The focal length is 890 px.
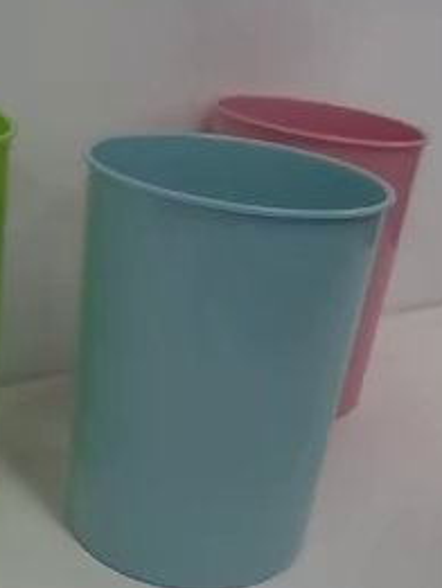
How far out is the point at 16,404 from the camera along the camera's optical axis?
2.159 feet

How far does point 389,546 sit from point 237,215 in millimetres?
263

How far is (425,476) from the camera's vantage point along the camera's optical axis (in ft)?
2.099

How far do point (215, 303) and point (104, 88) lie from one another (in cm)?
28.5

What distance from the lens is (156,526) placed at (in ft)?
1.550

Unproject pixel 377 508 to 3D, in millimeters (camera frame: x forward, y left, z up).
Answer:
(591, -106, -145)

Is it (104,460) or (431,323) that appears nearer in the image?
(104,460)

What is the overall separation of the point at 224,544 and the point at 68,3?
37.4 centimetres

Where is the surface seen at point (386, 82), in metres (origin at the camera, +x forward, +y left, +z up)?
(0.819, -0.149, 0.189)

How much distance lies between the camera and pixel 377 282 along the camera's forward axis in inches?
27.41

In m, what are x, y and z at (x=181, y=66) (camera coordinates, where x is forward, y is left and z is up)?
(0.685, 0.030, 0.170)

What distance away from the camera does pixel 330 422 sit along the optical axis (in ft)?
1.631

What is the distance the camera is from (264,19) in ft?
2.343

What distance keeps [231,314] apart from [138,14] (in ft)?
1.019

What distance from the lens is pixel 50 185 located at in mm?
653

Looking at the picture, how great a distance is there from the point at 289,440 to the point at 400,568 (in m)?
0.132

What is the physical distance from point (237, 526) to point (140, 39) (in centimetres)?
36.5

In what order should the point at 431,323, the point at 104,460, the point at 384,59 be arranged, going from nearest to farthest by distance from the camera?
the point at 104,460, the point at 384,59, the point at 431,323

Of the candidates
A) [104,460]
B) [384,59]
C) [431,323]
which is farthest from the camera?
[431,323]

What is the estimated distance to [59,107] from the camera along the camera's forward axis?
0.636 m

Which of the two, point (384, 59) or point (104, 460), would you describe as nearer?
point (104, 460)

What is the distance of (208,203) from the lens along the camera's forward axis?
40.6cm
